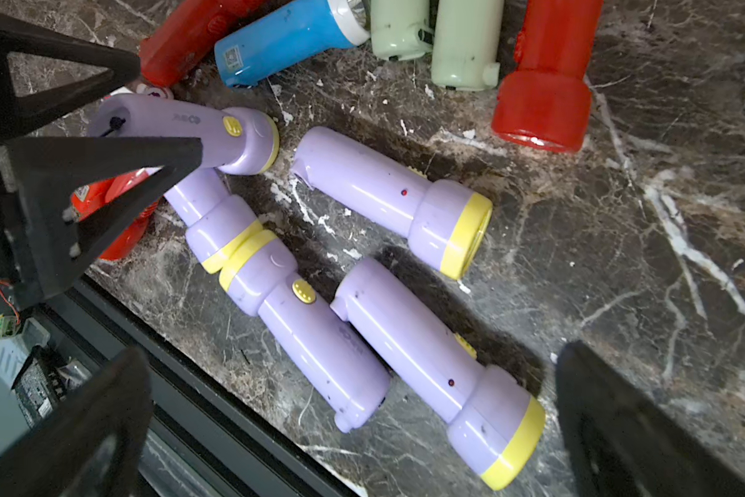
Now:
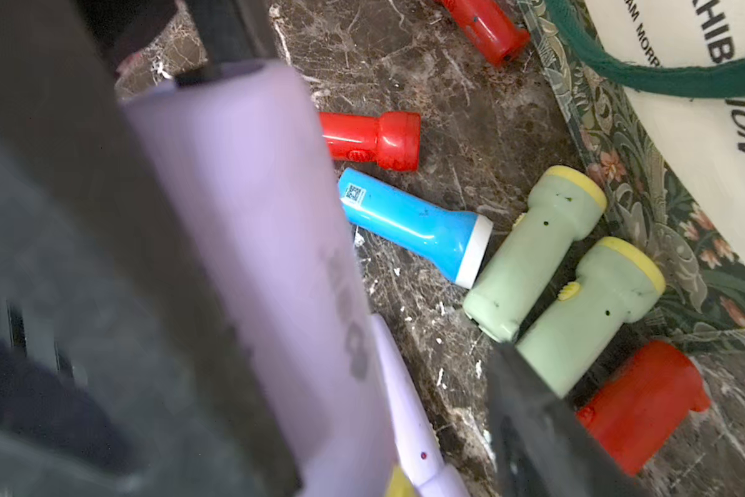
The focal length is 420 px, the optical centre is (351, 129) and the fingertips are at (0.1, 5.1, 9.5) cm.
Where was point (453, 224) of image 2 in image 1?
out of view
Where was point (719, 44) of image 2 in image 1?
out of view
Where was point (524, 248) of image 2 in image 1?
out of view
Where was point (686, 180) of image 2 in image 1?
out of view
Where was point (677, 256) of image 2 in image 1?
out of view
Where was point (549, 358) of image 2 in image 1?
[459, 21]
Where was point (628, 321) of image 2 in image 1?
out of view
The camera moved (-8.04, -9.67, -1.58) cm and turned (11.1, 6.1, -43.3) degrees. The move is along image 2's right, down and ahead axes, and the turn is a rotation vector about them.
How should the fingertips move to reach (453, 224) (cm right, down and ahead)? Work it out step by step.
Same point in image 1: out of view, so can't triangulate
Depth ≈ 28.8 cm
Right of the camera ≈ 7.0 cm
Down from the camera ≈ 6.1 cm
Offset = (right, down, depth) − fingertips = (7.0, 6.1, 28.8) − (0.1, 5.1, 9.5) = (6.9, 1.0, 19.3) cm
Between the fingers? no
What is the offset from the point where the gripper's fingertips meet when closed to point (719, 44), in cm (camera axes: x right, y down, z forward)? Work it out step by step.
Same point in image 1: out of view, so can't triangulate
Depth ≈ 18.8 cm
Right of the camera ≈ 16.5 cm
Down from the camera ≈ -3.5 cm
Offset = (right, down, depth) − fingertips = (16.5, -3.5, 18.8) − (0.1, 5.1, 9.5) = (16.4, -8.6, 9.3) cm
Between the fingers? no
